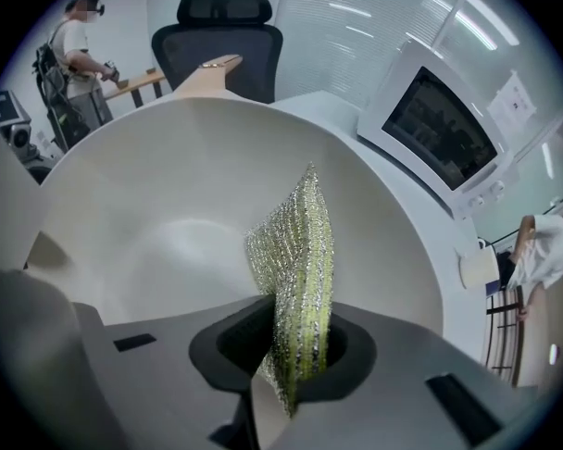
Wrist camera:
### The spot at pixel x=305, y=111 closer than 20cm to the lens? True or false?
False

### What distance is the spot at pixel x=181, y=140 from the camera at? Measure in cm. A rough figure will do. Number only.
10

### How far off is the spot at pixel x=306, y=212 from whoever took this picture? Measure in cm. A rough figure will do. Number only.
9

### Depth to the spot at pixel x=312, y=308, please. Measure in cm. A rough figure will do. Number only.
6

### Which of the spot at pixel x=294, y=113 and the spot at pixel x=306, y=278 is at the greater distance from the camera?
spot at pixel x=294, y=113

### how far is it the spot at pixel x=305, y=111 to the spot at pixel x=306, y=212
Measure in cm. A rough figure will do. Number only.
39

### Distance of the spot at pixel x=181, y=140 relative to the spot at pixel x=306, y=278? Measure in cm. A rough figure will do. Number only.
15

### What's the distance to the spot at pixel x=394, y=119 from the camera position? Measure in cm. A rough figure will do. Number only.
20

